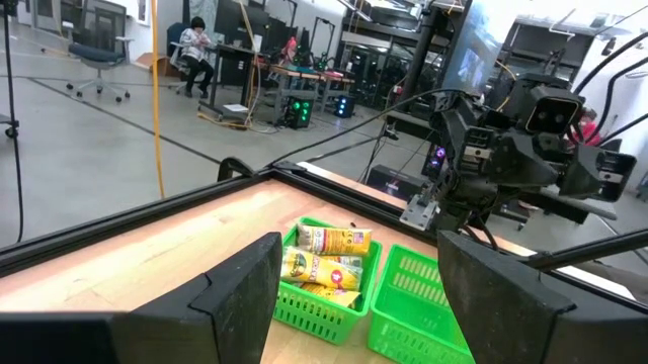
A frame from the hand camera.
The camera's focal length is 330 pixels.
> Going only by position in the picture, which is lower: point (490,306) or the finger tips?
point (490,306)
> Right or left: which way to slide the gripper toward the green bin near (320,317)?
left
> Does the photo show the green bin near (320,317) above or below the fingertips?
below
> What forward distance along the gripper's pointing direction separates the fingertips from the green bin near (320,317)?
roughly 0.160 metres
